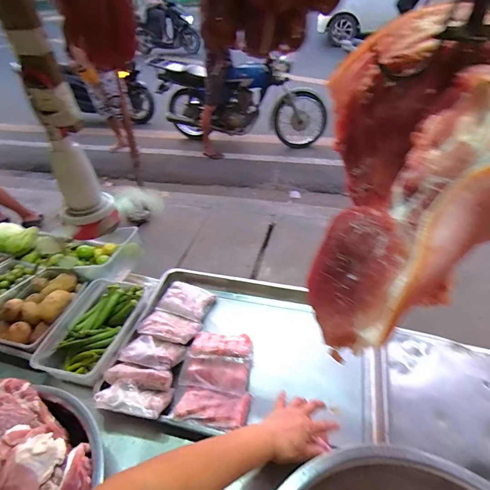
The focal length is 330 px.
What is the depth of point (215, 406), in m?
0.63
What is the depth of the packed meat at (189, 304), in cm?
86.0
